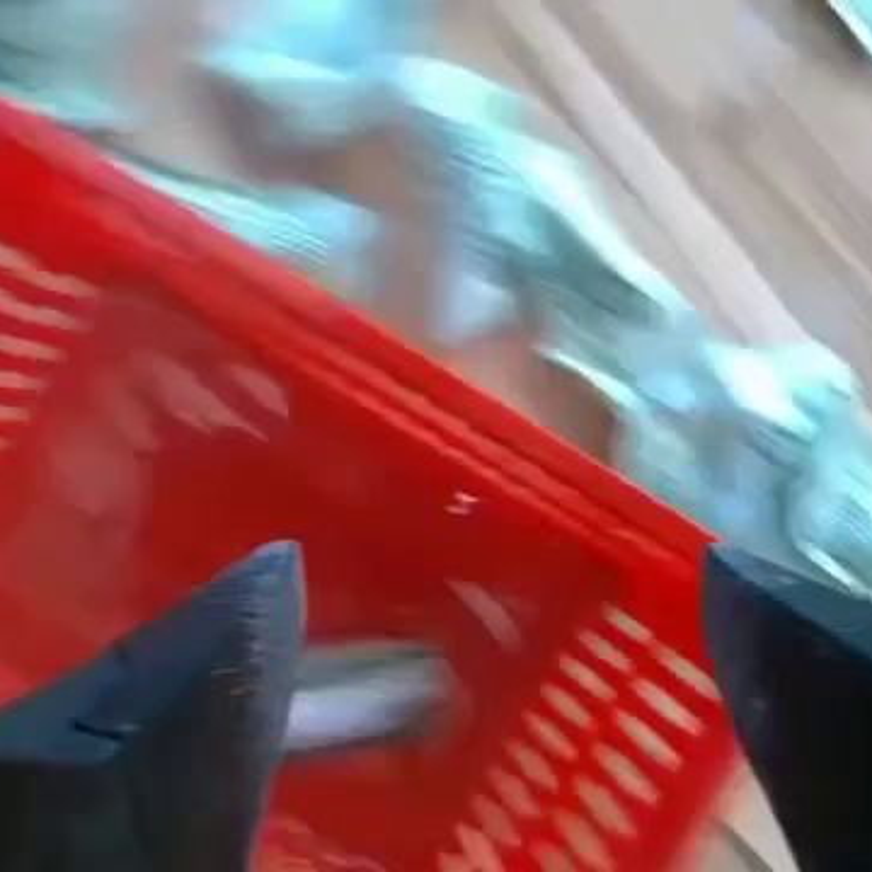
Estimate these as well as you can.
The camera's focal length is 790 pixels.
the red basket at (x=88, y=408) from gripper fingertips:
10.2 cm.
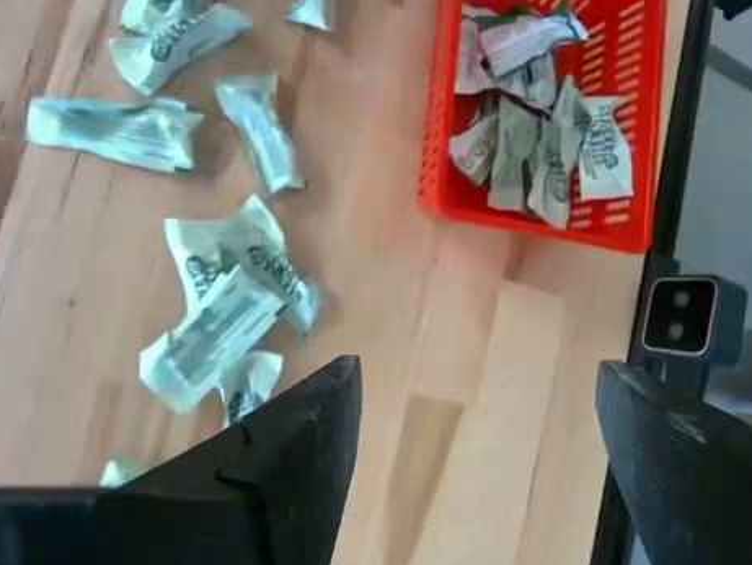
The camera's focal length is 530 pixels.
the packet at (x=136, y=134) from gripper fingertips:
19.2 cm.
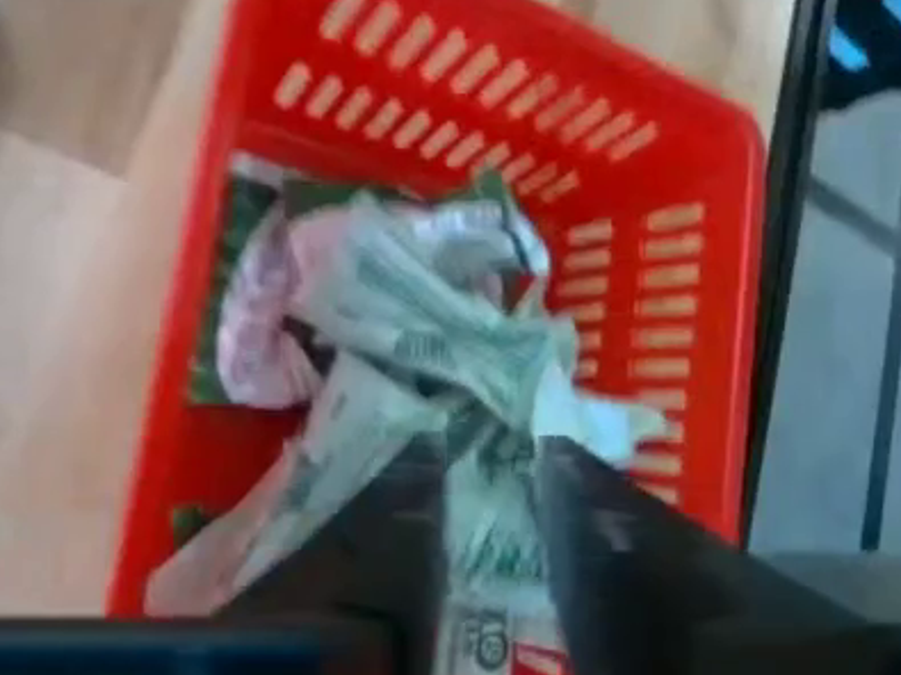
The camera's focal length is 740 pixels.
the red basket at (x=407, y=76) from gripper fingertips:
8.1 cm.
